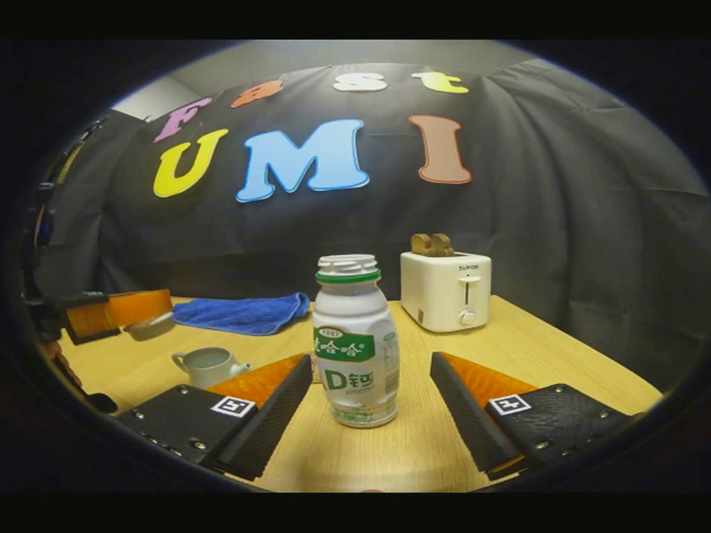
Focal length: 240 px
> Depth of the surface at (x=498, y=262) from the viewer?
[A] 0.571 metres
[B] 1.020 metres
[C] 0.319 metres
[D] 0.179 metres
A
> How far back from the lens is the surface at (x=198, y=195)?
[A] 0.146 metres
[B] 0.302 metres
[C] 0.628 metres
C
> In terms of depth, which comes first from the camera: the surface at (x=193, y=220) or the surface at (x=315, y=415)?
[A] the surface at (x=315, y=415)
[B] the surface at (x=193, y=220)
A
